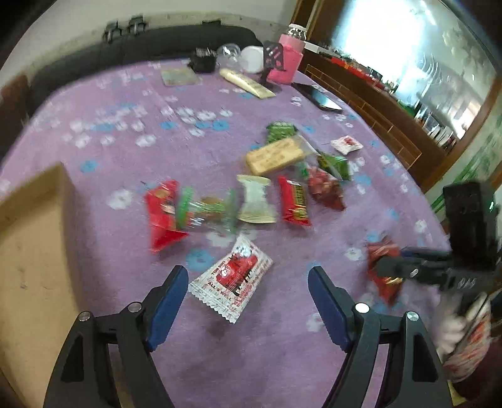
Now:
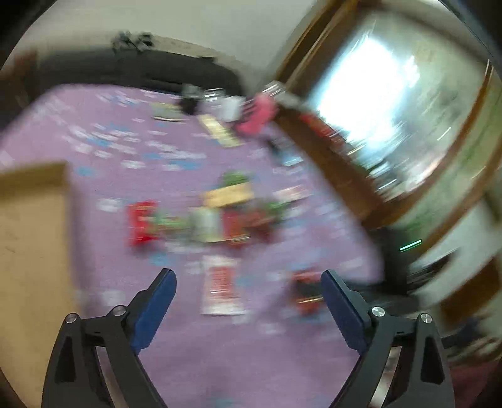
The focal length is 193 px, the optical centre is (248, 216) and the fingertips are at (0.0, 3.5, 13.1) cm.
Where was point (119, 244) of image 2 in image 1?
[138, 246]
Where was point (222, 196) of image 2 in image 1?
[269, 156]
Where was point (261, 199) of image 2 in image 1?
[317, 153]
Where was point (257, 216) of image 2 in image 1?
[318, 176]
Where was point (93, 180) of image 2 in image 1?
[100, 173]
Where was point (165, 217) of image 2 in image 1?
[195, 200]
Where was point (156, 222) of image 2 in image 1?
[183, 208]
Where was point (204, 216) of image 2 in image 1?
[249, 188]
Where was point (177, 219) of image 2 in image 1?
[210, 199]
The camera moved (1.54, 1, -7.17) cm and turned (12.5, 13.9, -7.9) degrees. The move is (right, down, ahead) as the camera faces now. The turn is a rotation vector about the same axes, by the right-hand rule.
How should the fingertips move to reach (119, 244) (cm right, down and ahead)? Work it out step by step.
Match in image 1: (138, 246)
Lens distortion: too large to triangulate
Estimated depth ≈ 18.4 cm
Right of the camera ≈ -14.7 cm
Down from the camera ≈ 3.2 cm
From the fingertips = (right, down, depth) - fingertips = (-14.7, 3.2, 18.4) - (0.0, 3.5, 13.1) = (-14.7, -0.3, 5.3) cm
Between the fingers? no
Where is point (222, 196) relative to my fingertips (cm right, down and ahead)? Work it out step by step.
Match in image 1: (269, 156)
Lens distortion: small
With the camera's turn undone = (269, 156) rotated by (-12.5, -13.9, 7.9) degrees = (227, 200)
Parallax in x = 227 - 222 = 5 px, too small to triangulate
Estimated depth ≈ 30.3 cm
Right of the camera = (x - centre x) * depth / focal length = (222 - 248) * 30.3 / 193 = -4.1 cm
Down from the camera = (y - centre y) * depth / focal length = (196 - 216) * 30.3 / 193 = -3.1 cm
From the fingertips = (right, down, depth) - fingertips = (-4.1, -3.1, 30.3) - (0.0, 3.5, 13.1) = (-4.1, -6.6, 17.2) cm
Between the fingers? no
